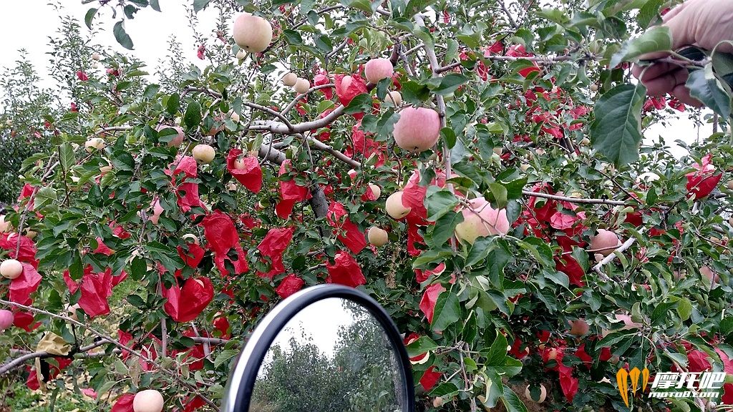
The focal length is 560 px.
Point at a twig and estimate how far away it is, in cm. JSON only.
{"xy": [574, 199], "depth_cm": 115.0}
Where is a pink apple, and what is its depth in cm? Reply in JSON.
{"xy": [482, 221], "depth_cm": 73.7}
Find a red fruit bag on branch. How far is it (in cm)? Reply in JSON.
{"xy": [223, 241], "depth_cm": 117.5}
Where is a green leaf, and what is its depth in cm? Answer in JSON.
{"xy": [618, 123], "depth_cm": 61.1}
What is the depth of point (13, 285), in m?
1.183
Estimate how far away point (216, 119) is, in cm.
117.8
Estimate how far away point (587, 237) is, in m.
1.351
